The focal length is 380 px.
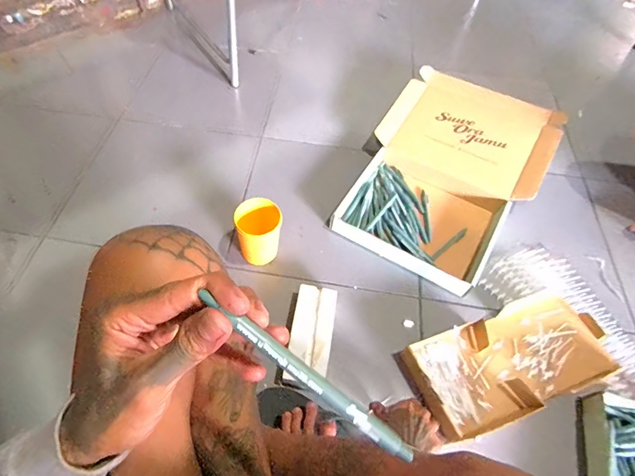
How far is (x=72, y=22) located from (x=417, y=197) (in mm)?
1200

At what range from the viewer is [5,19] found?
101.5cm

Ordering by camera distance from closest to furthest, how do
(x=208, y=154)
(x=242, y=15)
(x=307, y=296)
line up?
(x=307, y=296) < (x=208, y=154) < (x=242, y=15)

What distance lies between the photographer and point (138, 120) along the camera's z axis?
89.4cm

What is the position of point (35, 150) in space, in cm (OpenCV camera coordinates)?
(-63.2, -19.7, 78.8)

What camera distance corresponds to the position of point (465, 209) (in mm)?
922

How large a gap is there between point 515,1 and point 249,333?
6.341 feet

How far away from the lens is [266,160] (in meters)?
0.940

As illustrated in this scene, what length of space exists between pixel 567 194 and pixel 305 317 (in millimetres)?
658

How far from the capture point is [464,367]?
0.705m

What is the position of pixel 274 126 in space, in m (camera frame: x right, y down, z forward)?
(-0.118, -0.295, 0.999)

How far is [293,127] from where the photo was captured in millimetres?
1006

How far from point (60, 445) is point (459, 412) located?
61.7 cm

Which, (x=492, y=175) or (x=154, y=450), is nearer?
(x=154, y=450)

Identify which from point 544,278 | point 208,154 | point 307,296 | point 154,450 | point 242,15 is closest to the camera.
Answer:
point 154,450

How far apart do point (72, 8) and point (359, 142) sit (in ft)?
3.248

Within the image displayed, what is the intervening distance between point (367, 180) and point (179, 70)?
0.573m

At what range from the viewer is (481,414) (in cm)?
66.6

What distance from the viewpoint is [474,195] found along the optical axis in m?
0.899

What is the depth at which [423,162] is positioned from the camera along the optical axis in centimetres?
93.4

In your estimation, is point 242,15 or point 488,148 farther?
point 242,15

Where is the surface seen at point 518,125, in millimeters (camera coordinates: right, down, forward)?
(466, -265, 954)

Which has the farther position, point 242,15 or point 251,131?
point 242,15
